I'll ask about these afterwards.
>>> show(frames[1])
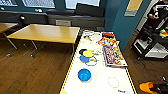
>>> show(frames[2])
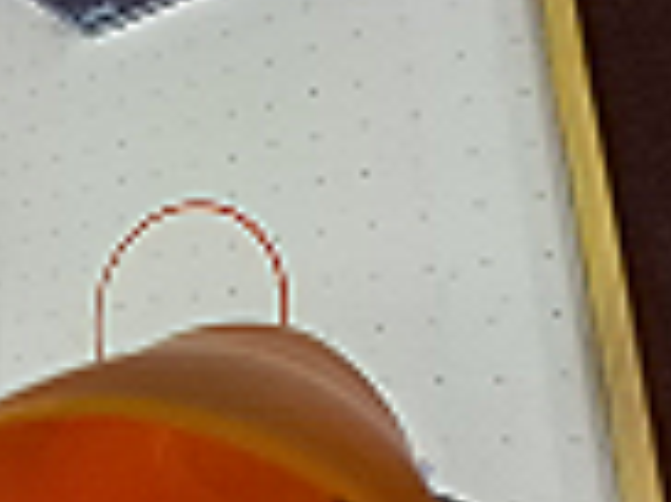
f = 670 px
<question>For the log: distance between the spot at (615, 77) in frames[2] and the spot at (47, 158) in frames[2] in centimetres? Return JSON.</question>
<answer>{"estimate_cm": 89.2}</answer>
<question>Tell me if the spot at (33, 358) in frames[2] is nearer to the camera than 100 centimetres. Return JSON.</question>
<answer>{"estimate": true}</answer>
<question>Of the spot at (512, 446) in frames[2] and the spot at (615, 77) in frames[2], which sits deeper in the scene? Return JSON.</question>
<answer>{"estimate": "spot at (615, 77) in frames[2]"}</answer>
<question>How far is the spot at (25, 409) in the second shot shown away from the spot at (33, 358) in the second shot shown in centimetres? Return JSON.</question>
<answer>{"estimate_cm": 34.3}</answer>
